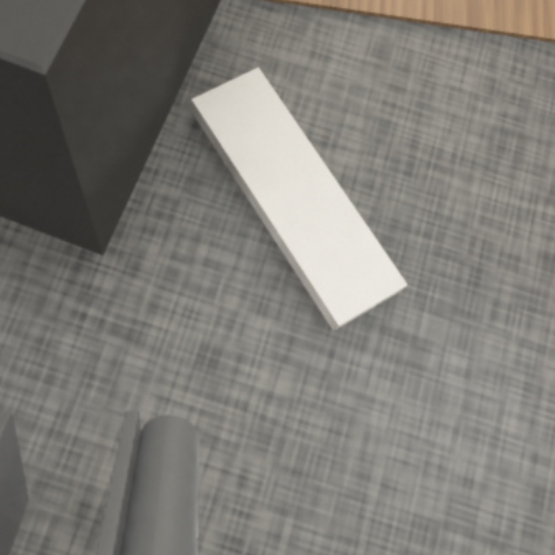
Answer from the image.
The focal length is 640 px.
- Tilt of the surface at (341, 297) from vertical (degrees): 90
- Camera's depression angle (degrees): 70
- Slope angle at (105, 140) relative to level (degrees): 90
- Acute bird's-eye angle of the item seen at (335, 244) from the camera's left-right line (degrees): 58
